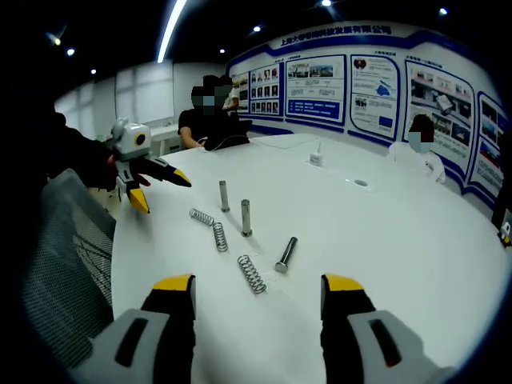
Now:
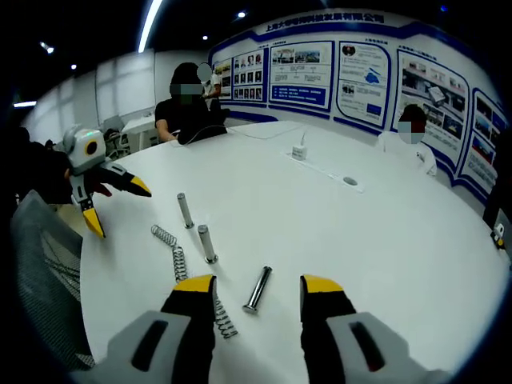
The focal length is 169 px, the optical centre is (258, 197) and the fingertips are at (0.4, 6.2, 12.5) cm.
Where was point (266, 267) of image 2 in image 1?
[293, 237]
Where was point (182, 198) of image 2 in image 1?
[223, 184]
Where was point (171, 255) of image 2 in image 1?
[210, 231]
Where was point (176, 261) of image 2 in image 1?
[217, 232]
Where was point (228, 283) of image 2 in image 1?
[261, 250]
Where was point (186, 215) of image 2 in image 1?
[224, 201]
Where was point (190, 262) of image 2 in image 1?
[227, 235]
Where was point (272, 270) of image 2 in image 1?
[298, 241]
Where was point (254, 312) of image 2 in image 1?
[284, 270]
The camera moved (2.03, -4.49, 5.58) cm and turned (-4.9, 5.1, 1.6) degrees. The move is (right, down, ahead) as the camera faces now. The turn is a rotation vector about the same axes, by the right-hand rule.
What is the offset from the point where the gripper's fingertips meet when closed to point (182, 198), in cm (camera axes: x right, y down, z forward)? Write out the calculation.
In image 1: (223, 184)
Lens distortion: small
With the camera's turn undone = (223, 184) rotated by (4.9, -5.1, -1.6) degrees = (206, 170)
Parallax in y = 170 − 198 = -28 px
Pixels from centre = 170 − 197 = -27 px
Depth = (focal length × move down − pixels from centre × move ahead) / parallax = (169 × (-4.49) − (-27) × 5.58) / (-28) = (-758.81 − (-150.66)) / (-28) = -608.15 / (-28) = 21.7 cm
Right of the camera ≈ -10.7 cm
Down from the camera ≈ 0.0 cm
From the fingertips = (right, down, depth) − fingertips = (-10.7, 0.0, 21.7) − (0.4, 6.2, 12.5) = (-11.1, -6.2, 9.2) cm
If I closed now, would that point be between the fingertips? no
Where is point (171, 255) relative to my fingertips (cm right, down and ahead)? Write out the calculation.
In image 1: (210, 231)
Lens distortion: too large to triangulate
Depth ≈ 19.8 cm
Right of the camera ≈ -11.9 cm
Down from the camera ≈ 7.9 cm
From the fingertips = (right, down, depth) − fingertips = (-11.9, 7.9, 19.8) − (0.4, 6.2, 12.5) = (-12.3, 1.7, 7.3) cm
If I closed now, would that point be between the fingertips? no
